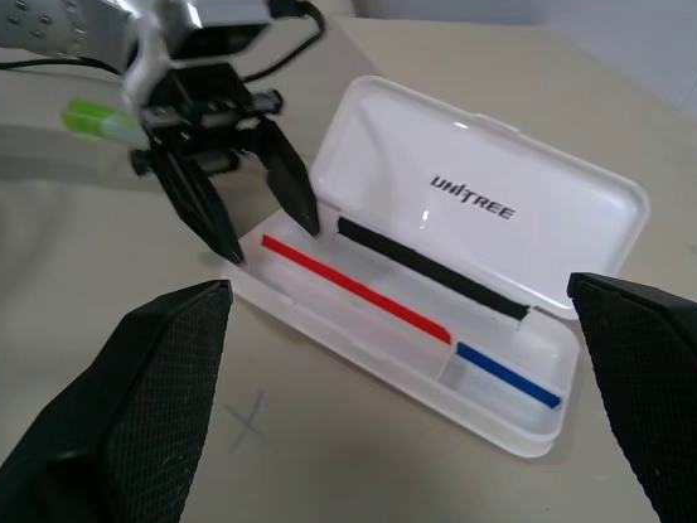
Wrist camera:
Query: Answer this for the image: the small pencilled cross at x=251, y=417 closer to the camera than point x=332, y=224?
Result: Yes
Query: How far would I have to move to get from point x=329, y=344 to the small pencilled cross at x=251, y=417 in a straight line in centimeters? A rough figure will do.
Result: 5 centimeters
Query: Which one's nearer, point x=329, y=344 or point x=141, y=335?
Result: Point x=141, y=335
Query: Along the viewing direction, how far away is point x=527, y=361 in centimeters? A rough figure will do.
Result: 27 centimeters
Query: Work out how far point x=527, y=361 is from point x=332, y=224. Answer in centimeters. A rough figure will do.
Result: 15 centimeters
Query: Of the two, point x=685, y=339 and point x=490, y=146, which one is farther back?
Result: Point x=490, y=146
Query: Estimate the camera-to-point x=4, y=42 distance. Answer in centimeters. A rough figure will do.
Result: 28 centimeters
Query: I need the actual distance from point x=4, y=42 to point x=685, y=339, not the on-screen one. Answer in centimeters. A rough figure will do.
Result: 35 centimeters
